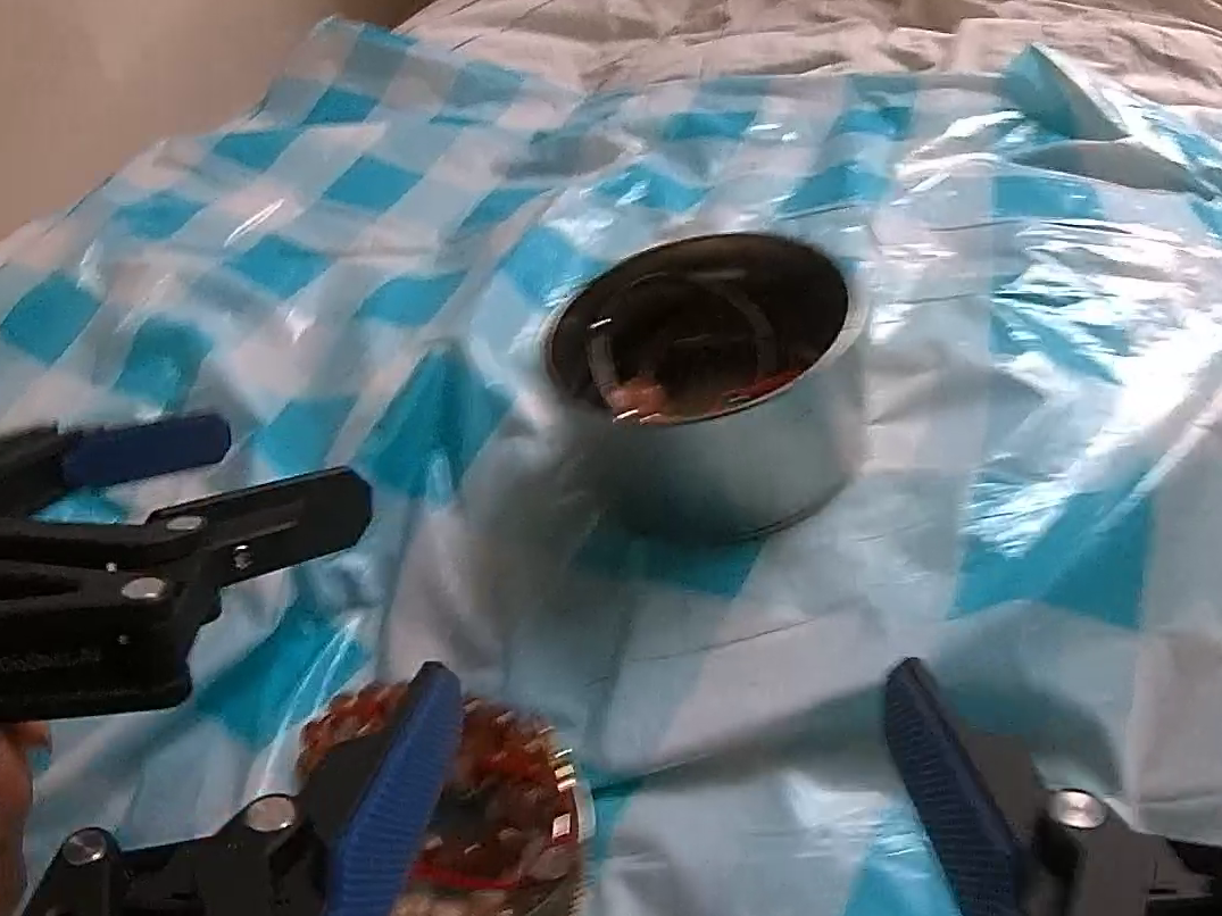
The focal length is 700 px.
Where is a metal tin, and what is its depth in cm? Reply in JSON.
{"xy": [753, 465], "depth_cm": 18.3}
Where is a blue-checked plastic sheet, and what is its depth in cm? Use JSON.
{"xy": [1213, 485], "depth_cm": 15.0}
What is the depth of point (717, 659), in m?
0.17
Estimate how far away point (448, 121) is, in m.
0.49
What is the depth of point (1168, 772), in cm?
12.1
